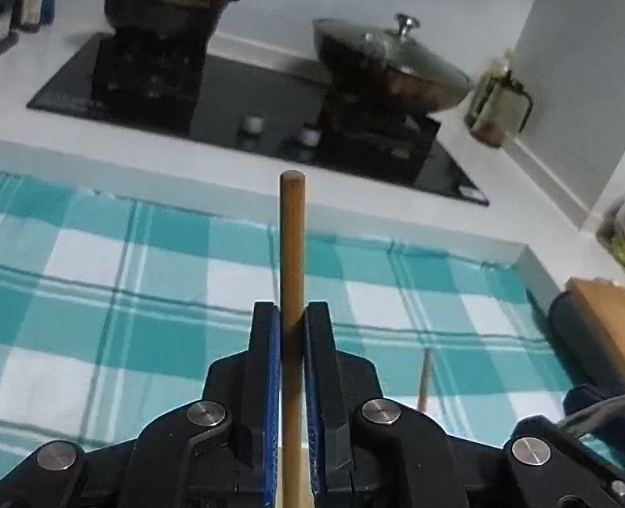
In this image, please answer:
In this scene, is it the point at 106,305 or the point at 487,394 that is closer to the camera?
the point at 106,305

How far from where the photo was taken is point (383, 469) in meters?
0.074

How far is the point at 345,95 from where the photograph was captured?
85.0 cm

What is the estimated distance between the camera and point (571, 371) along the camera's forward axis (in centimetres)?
59.9

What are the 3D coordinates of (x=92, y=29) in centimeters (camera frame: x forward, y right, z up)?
(90.0, -48.4, 48.3)

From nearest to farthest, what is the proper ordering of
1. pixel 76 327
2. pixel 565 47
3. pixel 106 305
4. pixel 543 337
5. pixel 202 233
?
pixel 76 327, pixel 106 305, pixel 202 233, pixel 543 337, pixel 565 47

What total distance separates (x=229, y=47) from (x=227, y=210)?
56.9 centimetres

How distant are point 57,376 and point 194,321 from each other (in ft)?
0.498

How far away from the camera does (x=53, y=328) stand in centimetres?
39.6

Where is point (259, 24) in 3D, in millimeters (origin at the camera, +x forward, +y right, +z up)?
(1007, -118, 518)

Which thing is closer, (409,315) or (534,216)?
(409,315)

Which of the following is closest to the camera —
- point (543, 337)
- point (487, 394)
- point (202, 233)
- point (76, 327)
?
point (76, 327)

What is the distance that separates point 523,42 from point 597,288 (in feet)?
2.477

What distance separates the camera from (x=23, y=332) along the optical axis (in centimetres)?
37.7

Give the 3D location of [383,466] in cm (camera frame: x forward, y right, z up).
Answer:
(7.5, 1.2, -3.5)

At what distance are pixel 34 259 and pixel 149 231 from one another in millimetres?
145

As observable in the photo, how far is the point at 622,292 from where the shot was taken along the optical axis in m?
0.669

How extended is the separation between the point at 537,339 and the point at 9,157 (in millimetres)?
746

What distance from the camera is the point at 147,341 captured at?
1.404 ft

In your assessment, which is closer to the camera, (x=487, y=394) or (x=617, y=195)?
(x=487, y=394)

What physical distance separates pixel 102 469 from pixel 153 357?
369 millimetres

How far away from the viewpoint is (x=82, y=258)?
475 mm

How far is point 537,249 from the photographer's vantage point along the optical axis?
0.733m
